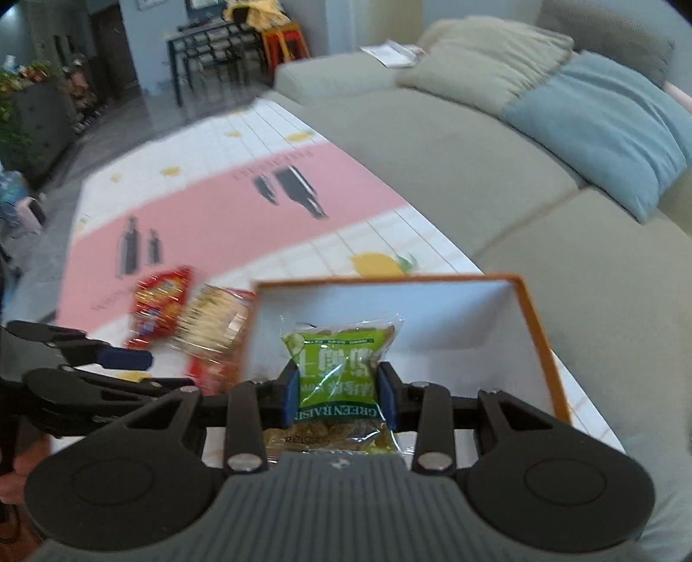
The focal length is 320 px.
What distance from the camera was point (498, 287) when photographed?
0.239 m

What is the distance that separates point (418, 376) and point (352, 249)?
19.0 cm

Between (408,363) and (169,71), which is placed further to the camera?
(169,71)

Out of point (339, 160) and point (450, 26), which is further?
point (450, 26)

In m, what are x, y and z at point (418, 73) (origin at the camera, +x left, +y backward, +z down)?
(-0.236, -0.827, -0.684)

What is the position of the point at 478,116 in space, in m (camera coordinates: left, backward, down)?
(-0.345, -0.691, -0.448)

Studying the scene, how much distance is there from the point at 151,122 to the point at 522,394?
3.203m

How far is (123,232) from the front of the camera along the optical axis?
487 millimetres

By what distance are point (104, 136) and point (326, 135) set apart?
3115mm

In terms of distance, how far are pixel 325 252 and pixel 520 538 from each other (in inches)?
15.65

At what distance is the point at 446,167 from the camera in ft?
1.786

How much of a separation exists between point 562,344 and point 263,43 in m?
2.980

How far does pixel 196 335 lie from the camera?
30.6 centimetres

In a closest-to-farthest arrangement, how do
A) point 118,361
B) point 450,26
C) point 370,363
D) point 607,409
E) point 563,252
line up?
point 370,363 < point 118,361 < point 607,409 < point 563,252 < point 450,26

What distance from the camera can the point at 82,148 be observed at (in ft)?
7.350

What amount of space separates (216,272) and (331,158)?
1.056ft

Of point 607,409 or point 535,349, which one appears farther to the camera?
point 607,409

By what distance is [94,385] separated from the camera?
0.139 meters

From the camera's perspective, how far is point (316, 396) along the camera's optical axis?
0.410 ft

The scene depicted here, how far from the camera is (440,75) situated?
2.501 ft

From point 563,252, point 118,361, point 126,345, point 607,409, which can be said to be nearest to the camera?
point 118,361

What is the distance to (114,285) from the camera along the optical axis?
0.403 m

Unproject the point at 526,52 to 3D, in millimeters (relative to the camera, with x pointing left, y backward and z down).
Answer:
(-516, -611, -675)
